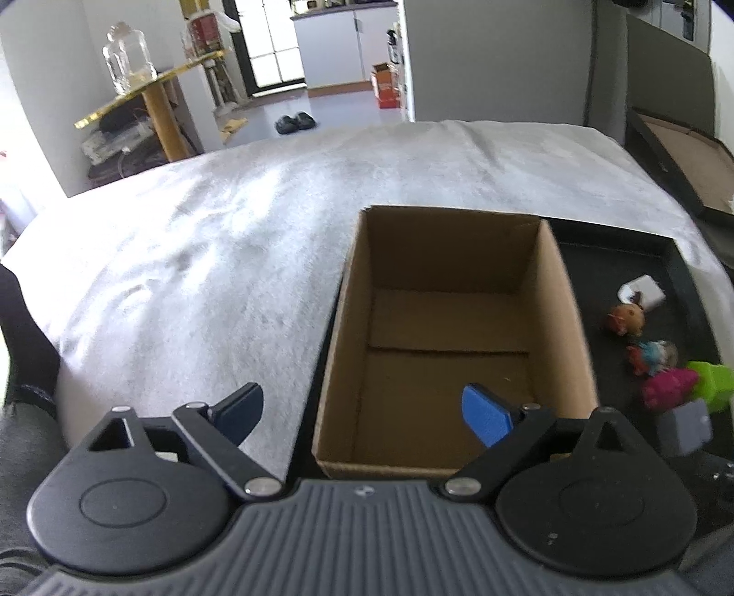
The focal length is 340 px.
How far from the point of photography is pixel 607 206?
362mm

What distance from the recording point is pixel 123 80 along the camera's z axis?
0.514m

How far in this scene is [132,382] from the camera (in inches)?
10.95

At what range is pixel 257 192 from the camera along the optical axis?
492mm

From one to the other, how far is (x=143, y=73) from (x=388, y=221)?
2.518 ft

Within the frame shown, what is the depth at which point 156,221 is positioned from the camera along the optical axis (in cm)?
49.0

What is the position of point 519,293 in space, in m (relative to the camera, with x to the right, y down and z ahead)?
(0.134, -0.010, 0.268)

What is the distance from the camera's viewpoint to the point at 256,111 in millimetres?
2138

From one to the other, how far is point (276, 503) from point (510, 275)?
10.32 inches

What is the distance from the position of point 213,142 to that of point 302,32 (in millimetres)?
1122

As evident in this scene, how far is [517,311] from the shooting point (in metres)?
0.264

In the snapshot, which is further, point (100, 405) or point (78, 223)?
point (78, 223)

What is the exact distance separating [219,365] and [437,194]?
1.090 feet

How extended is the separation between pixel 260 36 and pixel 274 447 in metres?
2.982

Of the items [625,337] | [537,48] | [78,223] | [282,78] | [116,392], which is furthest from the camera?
[282,78]

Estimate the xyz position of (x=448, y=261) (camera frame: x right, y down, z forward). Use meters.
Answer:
(0.071, -0.036, 0.272)

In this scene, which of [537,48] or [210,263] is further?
[537,48]

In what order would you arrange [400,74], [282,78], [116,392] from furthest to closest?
[282,78]
[400,74]
[116,392]

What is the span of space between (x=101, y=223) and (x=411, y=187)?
627 millimetres

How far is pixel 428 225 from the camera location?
254 mm

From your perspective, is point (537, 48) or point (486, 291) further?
point (537, 48)

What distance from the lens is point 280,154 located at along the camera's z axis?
576 millimetres

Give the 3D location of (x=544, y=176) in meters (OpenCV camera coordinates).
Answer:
(0.268, -0.188, 0.423)
